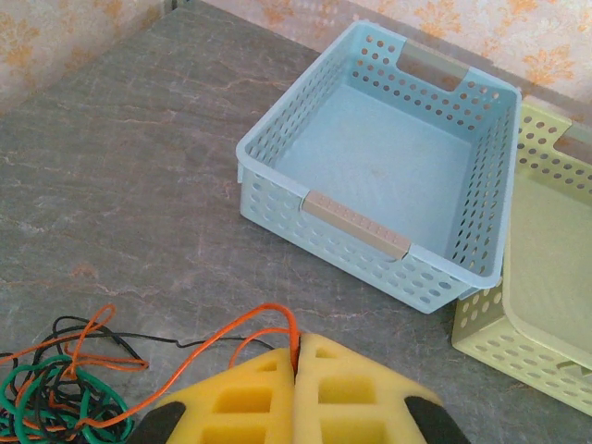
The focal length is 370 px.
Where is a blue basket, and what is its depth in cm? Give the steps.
Pixel: (370, 251)
Opposite edges: (279, 99), (508, 220)
Size in the image = √((508 - 279)² + (220 - 99)²) = 259 px
Physical size ≈ 21.0 cm
Distance from the camera = focal length × physical size / size in the image = 370 × 21.0 / 259 = 30.0 cm
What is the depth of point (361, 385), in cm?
6.9
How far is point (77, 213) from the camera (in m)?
0.30
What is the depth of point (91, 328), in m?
0.25
